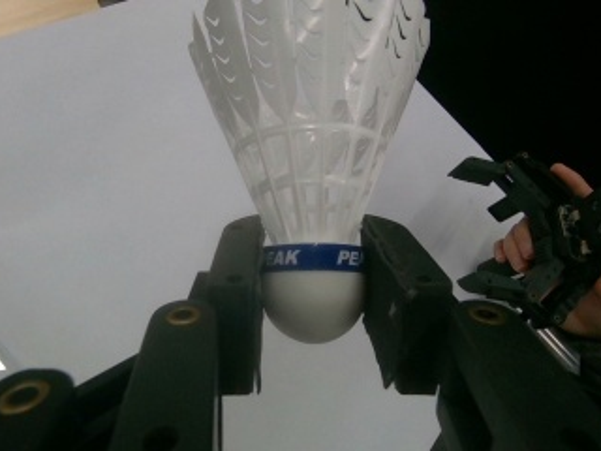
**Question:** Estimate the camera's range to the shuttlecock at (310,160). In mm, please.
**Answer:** Approximately 87 mm

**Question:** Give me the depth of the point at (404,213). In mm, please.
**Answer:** Approximately 437 mm

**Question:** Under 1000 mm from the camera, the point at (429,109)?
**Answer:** Yep

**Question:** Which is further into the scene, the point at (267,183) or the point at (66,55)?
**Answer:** The point at (66,55)

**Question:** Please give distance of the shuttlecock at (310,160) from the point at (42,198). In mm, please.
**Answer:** Approximately 282 mm

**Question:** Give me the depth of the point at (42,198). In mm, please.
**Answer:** Approximately 290 mm

